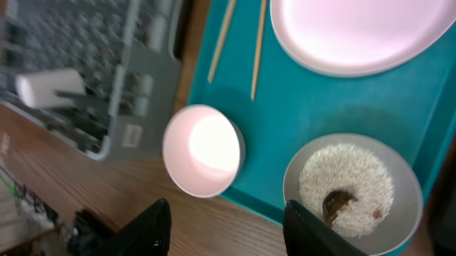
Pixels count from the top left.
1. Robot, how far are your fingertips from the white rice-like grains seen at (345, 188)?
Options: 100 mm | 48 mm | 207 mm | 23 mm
207 mm
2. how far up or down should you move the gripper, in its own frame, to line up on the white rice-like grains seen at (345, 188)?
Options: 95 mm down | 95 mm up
95 mm down
